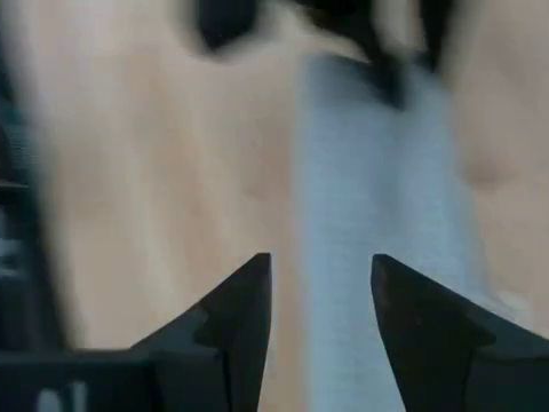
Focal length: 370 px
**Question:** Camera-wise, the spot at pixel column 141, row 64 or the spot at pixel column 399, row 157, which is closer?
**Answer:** The spot at pixel column 399, row 157.

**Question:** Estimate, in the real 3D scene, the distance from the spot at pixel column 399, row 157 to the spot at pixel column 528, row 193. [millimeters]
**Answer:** About 70 mm.

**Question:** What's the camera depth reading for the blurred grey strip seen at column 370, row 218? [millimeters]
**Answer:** About 199 mm.

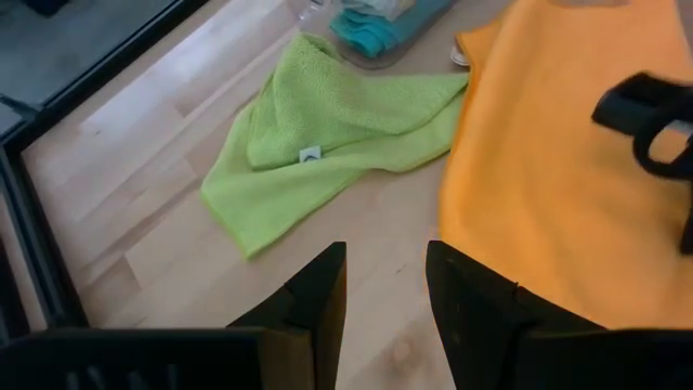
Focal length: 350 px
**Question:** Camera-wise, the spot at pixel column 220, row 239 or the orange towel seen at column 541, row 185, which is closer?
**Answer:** The orange towel seen at column 541, row 185.

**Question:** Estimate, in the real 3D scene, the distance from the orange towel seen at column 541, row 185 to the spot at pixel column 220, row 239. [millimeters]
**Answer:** About 285 mm.

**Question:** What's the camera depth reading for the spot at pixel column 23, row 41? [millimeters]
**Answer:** About 2179 mm.

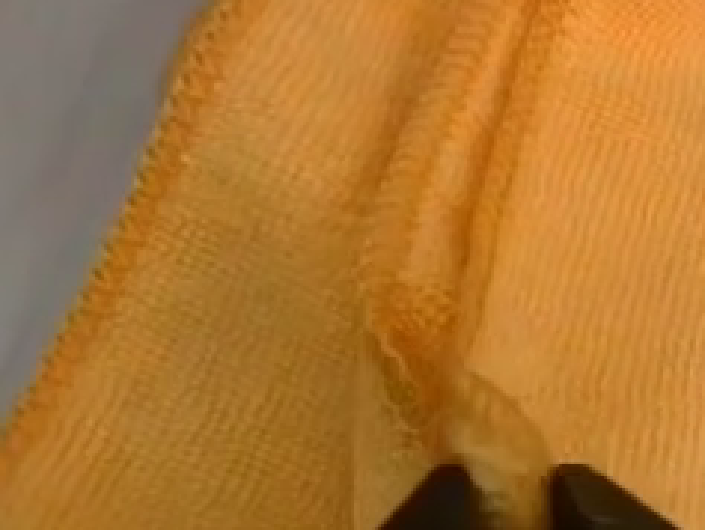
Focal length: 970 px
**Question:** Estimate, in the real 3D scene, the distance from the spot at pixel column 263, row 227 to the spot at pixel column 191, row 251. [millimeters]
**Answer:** About 10 mm.

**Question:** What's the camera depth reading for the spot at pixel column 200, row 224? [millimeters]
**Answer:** About 133 mm.

